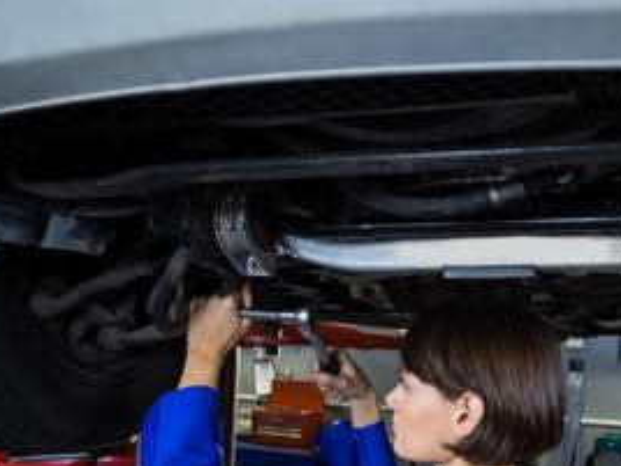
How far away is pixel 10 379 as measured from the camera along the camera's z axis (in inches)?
53.2

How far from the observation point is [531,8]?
1.38 feet

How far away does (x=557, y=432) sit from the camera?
1144mm

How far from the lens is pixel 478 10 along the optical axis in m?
0.43

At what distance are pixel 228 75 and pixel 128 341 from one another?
3.24 feet

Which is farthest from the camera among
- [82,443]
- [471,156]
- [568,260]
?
[82,443]

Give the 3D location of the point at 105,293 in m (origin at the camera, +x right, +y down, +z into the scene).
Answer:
(-0.33, 0.10, 1.45)

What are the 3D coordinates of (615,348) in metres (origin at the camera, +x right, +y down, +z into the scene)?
(2.11, 0.80, 5.43)

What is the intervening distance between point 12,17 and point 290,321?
28.6 inches

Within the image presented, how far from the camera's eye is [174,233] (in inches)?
43.4

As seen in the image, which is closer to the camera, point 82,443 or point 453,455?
point 453,455

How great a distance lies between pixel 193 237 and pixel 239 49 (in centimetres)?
61

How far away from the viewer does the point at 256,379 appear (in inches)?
312

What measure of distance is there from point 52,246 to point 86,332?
14.5 inches

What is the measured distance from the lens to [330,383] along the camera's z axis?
1444mm

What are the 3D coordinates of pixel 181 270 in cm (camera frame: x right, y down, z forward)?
(-18, 6, 125)

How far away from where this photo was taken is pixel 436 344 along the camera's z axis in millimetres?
1102

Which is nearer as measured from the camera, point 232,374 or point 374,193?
point 374,193

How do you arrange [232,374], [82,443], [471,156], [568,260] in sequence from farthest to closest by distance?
[232,374]
[82,443]
[568,260]
[471,156]

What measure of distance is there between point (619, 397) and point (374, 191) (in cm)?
482

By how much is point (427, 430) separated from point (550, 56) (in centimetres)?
72

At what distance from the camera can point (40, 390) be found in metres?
1.40
